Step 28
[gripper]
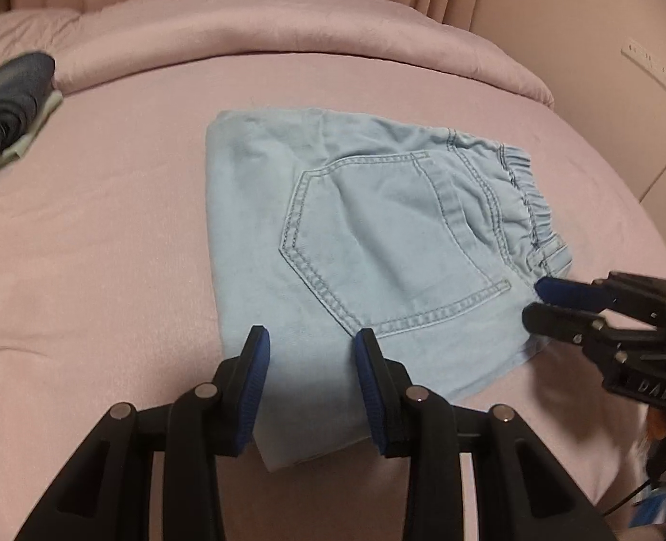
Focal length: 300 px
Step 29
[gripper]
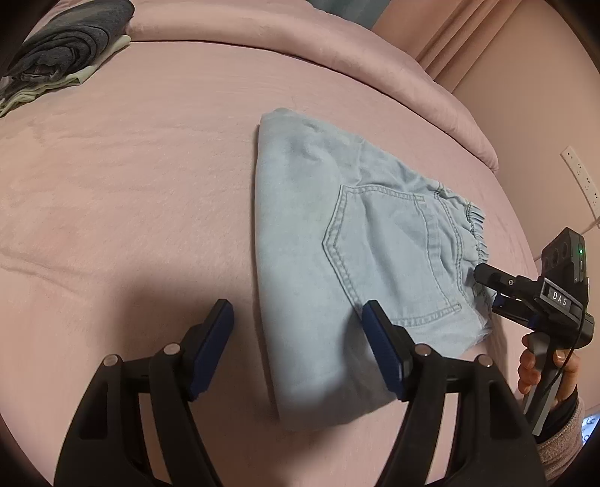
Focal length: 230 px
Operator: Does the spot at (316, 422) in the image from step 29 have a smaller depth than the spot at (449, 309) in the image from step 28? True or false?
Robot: true
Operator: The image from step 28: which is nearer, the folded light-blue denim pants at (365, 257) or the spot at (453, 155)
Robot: the folded light-blue denim pants at (365, 257)
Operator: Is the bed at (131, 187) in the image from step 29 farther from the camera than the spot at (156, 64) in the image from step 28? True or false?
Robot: false
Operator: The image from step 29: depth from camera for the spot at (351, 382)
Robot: 0.097 m
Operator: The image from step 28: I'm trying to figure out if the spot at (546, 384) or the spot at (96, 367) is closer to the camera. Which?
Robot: the spot at (96, 367)
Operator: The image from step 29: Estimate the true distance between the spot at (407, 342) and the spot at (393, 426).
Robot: 0.091 m
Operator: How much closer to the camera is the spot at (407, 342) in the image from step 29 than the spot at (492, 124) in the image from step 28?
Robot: 0.267 m
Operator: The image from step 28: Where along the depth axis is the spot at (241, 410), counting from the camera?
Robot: 0.071 m
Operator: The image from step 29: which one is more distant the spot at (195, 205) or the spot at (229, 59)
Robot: the spot at (229, 59)
